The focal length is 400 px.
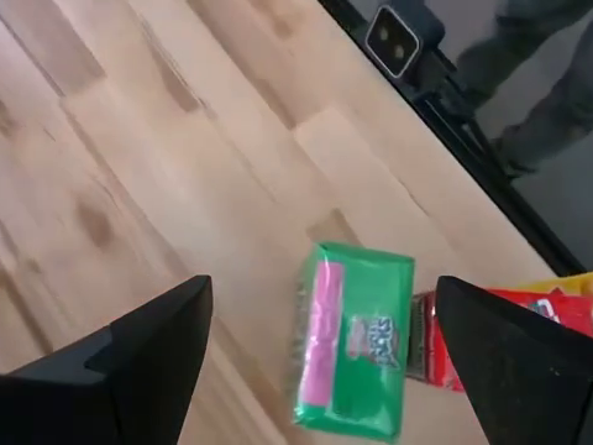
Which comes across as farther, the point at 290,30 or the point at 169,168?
the point at 290,30

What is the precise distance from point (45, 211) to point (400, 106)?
11.15 inches

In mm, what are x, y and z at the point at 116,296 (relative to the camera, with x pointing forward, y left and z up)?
(271, 123, -50)

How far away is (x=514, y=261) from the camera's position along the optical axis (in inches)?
11.86

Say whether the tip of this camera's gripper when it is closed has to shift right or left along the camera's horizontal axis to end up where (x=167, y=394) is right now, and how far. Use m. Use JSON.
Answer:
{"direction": "left", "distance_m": 0.034}

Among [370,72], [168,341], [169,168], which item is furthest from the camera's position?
[370,72]

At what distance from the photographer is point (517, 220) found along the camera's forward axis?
0.311m

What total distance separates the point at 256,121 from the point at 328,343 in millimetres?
208

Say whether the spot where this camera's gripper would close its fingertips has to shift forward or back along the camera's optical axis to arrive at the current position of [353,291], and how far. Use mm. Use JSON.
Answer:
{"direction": "forward", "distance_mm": 52}

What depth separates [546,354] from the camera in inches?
2.65

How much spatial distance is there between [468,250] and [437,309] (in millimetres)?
215

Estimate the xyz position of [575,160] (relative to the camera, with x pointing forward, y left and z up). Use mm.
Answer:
(331, -231, 52)

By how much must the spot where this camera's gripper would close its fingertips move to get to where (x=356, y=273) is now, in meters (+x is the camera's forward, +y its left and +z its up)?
(0.055, -0.015, -0.001)

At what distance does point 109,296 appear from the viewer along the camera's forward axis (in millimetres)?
271

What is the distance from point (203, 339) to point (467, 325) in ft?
0.205

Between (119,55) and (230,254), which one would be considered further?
(119,55)

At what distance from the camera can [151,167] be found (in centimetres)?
29.8

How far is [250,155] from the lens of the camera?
307mm

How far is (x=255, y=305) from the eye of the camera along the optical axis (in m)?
0.277

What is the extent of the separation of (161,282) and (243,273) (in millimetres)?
57

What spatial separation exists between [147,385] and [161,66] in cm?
30.9

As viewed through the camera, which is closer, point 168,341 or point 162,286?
point 168,341

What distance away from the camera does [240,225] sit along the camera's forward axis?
29.2cm

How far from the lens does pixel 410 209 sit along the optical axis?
30.6 cm

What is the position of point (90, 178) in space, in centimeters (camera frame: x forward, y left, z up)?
(29.2, 15.2, 3.2)

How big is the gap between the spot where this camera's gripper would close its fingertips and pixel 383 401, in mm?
69

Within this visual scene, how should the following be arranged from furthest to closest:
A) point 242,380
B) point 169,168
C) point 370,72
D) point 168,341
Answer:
1. point 370,72
2. point 169,168
3. point 242,380
4. point 168,341
